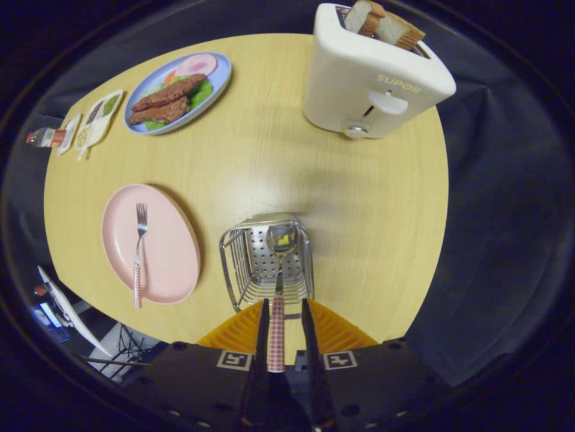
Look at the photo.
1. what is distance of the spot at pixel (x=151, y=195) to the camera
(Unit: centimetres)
22.5 cm.
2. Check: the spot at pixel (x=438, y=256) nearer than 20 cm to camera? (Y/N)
N.
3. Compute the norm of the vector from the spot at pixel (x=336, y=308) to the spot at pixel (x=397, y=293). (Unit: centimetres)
10.6 cm.
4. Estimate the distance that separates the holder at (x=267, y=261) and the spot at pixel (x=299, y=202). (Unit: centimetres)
9.6 cm.
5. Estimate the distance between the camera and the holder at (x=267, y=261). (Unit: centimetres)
24.4 cm.
